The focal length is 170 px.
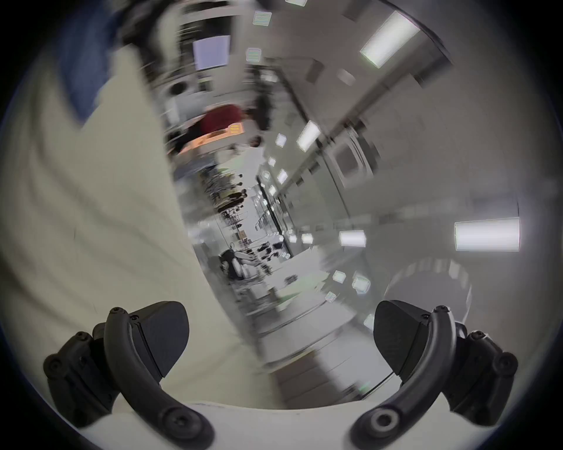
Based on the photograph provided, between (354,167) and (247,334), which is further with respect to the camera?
(354,167)

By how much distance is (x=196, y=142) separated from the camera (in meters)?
6.285

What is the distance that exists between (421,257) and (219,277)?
5.816m

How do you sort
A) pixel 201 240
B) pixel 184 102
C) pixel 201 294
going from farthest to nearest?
pixel 201 240, pixel 184 102, pixel 201 294

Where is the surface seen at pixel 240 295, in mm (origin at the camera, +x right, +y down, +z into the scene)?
(-1039, 1777, 3936)

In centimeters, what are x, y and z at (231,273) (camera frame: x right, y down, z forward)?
(-117.6, 112.0, 369.6)

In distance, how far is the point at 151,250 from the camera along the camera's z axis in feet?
1.401

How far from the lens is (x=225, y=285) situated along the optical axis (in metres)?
3.174

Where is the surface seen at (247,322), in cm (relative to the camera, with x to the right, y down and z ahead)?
(-71.2, 201.9, 304.0)

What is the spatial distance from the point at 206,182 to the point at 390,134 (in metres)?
6.589

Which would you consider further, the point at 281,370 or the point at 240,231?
the point at 240,231

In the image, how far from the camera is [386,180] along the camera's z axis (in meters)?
4.482

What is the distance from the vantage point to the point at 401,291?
1150 mm

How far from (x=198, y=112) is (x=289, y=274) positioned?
582.3cm

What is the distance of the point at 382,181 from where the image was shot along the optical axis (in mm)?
4692

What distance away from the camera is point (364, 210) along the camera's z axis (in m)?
6.137

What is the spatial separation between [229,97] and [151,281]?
27.949 ft

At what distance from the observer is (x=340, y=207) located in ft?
24.540

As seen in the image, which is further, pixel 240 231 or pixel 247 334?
pixel 240 231

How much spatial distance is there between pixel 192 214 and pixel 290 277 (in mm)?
4385

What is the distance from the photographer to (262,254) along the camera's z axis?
402.5 cm

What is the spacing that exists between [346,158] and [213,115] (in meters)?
2.748

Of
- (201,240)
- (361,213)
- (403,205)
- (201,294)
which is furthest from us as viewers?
(361,213)
